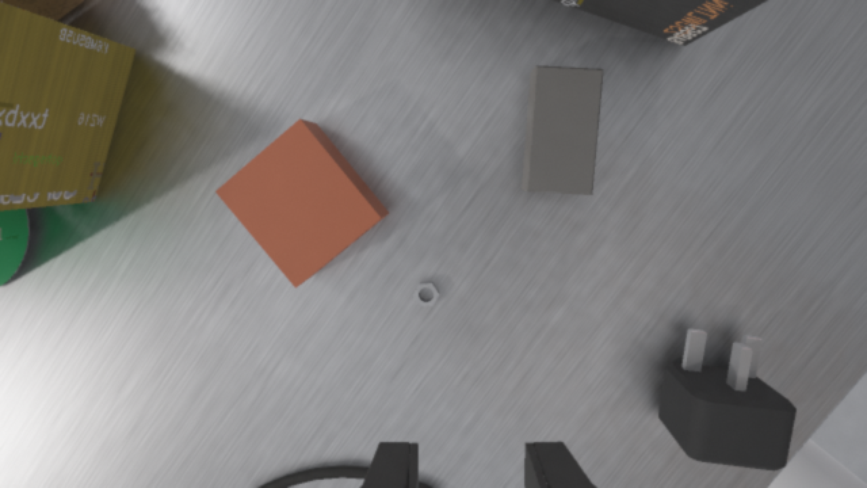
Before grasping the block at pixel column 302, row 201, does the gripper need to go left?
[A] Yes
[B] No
[A]
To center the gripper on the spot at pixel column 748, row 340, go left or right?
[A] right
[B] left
[A]
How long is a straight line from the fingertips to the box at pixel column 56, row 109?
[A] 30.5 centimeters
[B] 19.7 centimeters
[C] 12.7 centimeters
[B]
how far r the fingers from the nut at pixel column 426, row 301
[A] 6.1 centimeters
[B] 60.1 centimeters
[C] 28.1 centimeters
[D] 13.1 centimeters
[D]
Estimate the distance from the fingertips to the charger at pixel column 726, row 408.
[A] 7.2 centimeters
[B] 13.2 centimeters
[B]
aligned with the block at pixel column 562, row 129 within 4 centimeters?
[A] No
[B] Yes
[A]
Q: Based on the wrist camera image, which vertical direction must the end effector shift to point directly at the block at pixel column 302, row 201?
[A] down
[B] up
[B]
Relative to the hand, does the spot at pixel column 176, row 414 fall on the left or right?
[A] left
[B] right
[A]
